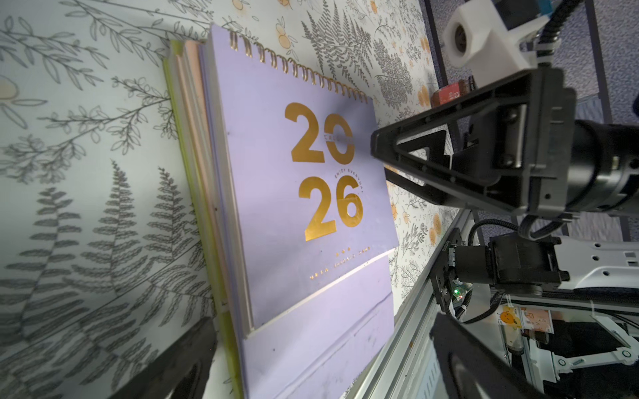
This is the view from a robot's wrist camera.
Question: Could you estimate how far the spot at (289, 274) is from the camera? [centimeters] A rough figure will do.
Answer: 12 cm

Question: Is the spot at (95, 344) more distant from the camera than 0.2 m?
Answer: no

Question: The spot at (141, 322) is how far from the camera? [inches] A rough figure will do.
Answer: 4 in

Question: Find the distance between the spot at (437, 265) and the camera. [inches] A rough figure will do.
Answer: 15 in

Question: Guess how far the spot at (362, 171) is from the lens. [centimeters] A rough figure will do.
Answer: 18 cm

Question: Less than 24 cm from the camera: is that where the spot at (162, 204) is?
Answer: yes

